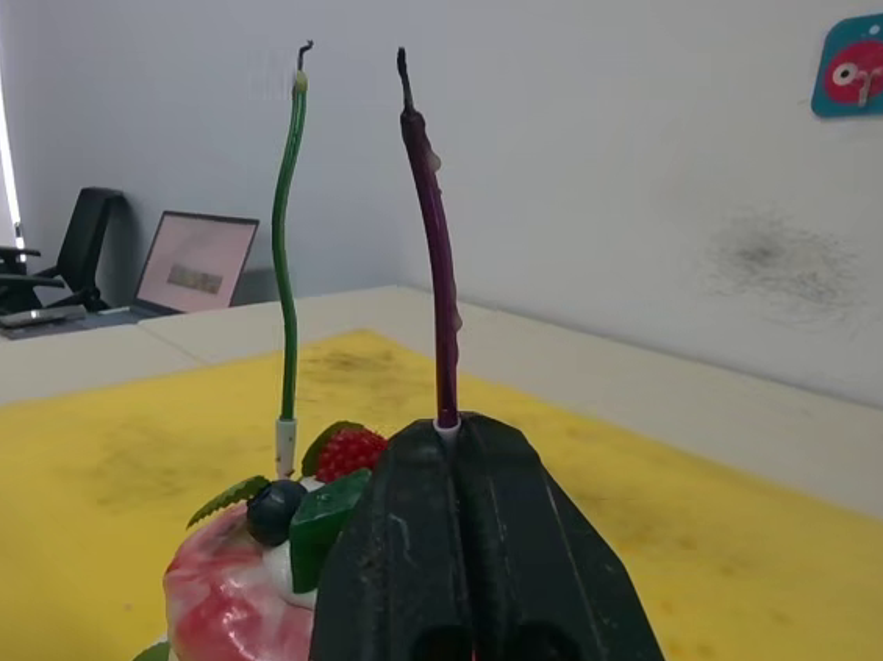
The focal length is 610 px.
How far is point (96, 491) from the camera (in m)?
0.296
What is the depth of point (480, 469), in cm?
7.8
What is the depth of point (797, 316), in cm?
53.2
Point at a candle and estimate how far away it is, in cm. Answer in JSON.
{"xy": [422, 160], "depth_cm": 8.8}
